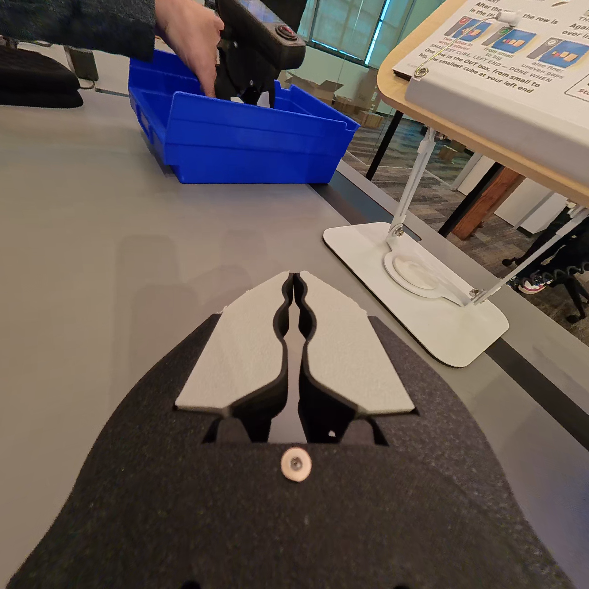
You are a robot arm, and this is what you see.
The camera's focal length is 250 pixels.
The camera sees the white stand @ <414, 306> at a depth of 28.1 cm.
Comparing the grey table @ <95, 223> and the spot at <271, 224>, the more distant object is the spot at <271, 224>.
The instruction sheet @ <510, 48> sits 21.0 cm from the camera.
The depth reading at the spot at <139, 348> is 17.1 cm.
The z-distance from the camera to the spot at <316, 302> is 10.2 cm.
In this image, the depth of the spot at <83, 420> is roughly 13.7 cm.
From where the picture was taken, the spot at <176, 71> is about 38.8 cm away.
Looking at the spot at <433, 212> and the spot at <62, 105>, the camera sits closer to the spot at <62, 105>.
